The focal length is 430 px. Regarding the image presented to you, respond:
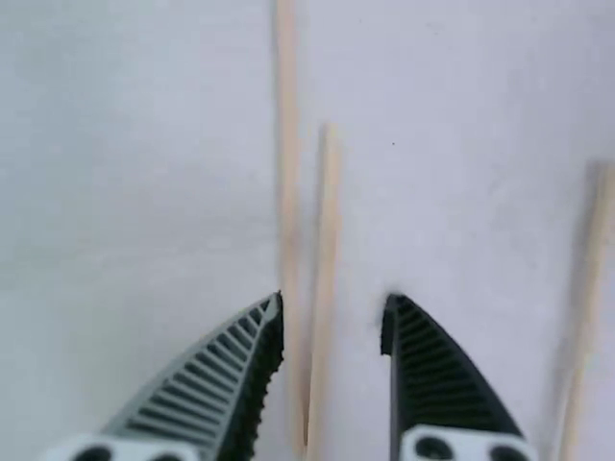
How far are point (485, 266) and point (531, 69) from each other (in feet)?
0.221

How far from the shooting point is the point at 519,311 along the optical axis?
6.24 inches

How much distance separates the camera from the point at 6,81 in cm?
18.0

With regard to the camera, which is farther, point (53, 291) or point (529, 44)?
point (53, 291)

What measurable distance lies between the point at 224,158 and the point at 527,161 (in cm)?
10.8

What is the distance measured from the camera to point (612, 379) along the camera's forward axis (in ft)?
0.516

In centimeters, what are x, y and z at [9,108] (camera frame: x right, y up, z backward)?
(-12.6, 5.2, -18.3)

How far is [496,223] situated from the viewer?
15.3cm

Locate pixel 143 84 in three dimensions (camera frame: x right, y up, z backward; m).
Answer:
(-0.063, 0.056, -0.168)

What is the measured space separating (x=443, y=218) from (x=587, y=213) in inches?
1.82

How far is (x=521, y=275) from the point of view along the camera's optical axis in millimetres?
155

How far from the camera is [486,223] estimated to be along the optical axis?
6.04 inches

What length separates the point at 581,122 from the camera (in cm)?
14.1

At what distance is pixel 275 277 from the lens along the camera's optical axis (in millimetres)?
176

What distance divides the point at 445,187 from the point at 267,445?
0.448 ft

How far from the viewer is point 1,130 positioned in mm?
186

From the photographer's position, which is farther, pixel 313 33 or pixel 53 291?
pixel 53 291

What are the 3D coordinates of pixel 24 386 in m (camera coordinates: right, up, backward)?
(-0.142, -0.078, -0.217)

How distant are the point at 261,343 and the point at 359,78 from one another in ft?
0.318

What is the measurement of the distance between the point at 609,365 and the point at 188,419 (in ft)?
0.495
